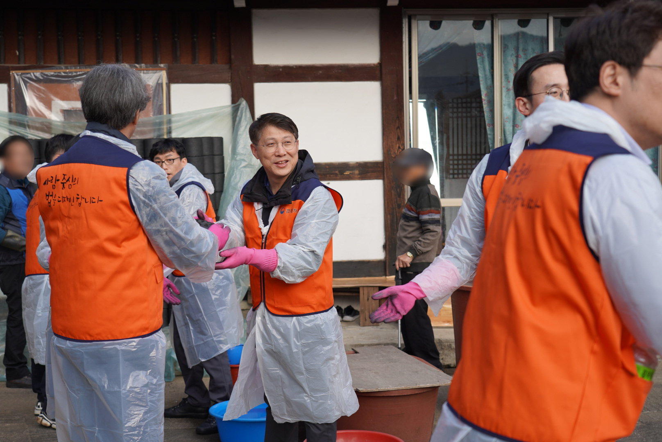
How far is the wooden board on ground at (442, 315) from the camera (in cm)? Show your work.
Edge pixels: (448, 298), (448, 326)
True span ≈ 26.8 cm
Apparent span = 326 - 298 = 28 px
Focal length ≈ 550 px
Distance = focal length * true span / apparent span = 550 * 26.8 / 28 = 526.4 cm
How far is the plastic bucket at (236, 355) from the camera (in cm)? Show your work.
Edge pixels: (239, 344), (239, 364)
True span ≈ 13.7 cm
Apparent span = 364 - 344 = 20 px
Distance = focal length * true span / apparent span = 550 * 13.7 / 20 = 376.8 cm
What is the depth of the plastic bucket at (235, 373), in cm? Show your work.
Edge pixels: (233, 364), (234, 385)
True span ≈ 14.1 cm
Apparent span = sqrt((234 - 233)^2 + (385 - 364)^2) = 21 px
Distance = focal length * true span / apparent span = 550 * 14.1 / 21 = 369.3 cm
